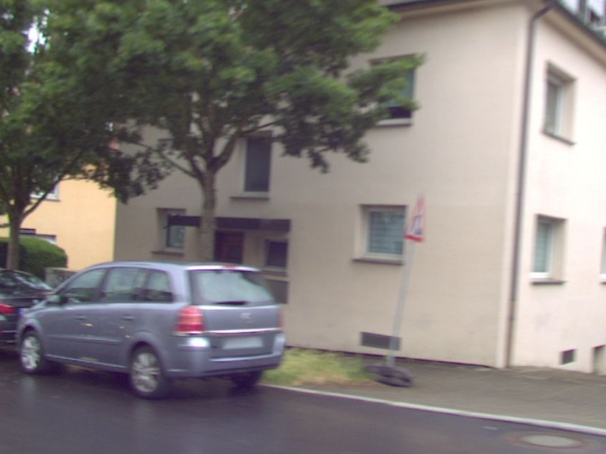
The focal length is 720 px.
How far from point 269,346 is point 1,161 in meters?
10.5

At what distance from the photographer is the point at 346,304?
14.7 meters

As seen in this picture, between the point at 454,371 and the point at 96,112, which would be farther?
the point at 454,371

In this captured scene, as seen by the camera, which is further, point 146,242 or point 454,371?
point 146,242

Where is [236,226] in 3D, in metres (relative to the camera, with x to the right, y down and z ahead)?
(-1.41, 0.00, 15.47)

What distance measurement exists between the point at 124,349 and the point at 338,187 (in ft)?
23.9

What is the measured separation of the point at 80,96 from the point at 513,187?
7.37 metres

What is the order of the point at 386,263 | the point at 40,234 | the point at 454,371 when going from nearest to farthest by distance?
the point at 454,371, the point at 386,263, the point at 40,234

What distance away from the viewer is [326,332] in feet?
48.7

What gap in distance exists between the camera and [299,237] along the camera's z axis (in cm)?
1559

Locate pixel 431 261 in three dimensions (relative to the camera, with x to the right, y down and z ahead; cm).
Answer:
(243, 63, 1346)

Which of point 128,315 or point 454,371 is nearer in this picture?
point 128,315

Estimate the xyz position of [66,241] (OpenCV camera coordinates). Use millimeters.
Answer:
(-9569, 606, 29769)

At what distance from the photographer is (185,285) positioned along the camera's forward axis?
831 centimetres

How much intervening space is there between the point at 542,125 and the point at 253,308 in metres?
7.70

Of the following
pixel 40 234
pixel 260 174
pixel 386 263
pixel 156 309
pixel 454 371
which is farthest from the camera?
pixel 40 234

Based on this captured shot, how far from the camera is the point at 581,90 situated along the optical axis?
1524cm

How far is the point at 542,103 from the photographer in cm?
1352

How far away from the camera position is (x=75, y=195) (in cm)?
3009

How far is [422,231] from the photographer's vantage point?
1107 cm

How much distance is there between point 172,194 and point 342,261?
5614mm

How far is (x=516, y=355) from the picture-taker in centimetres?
1292

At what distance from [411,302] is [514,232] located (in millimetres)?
2365
